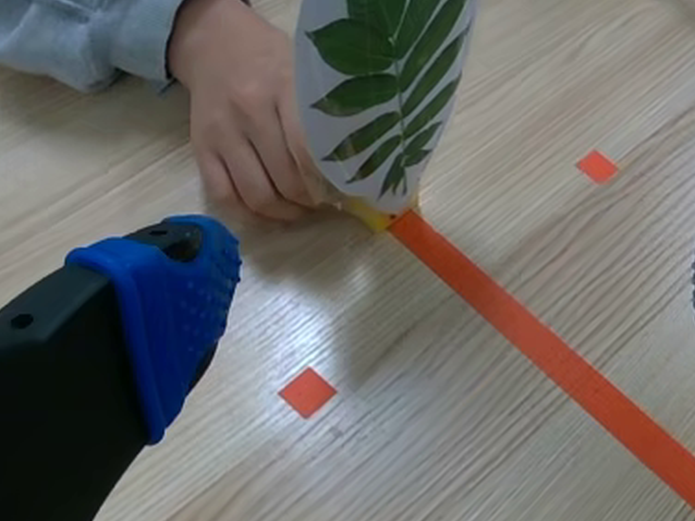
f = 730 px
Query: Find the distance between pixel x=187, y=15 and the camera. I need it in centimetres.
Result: The camera is 42.2 centimeters from pixel x=187, y=15.
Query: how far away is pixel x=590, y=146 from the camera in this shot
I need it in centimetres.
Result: 43.3 centimeters or so.
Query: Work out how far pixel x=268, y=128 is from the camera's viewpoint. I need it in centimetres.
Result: It's roughly 38.0 centimeters from the lens.
